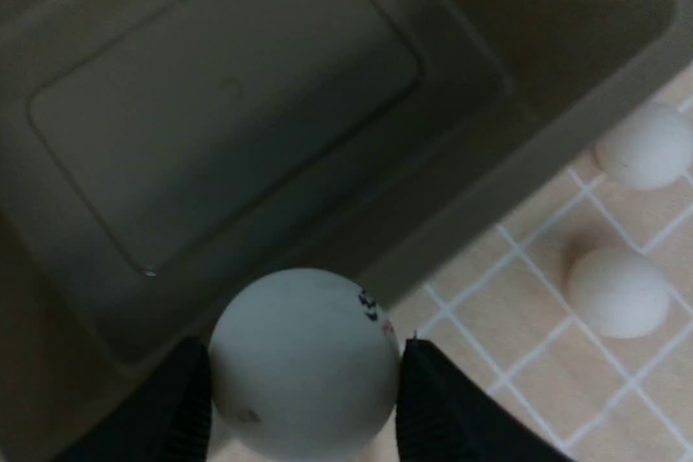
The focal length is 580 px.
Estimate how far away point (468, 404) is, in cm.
8.9
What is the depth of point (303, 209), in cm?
27.8
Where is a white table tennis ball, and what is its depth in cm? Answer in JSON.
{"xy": [617, 284], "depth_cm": 24.7}
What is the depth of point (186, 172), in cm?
27.6
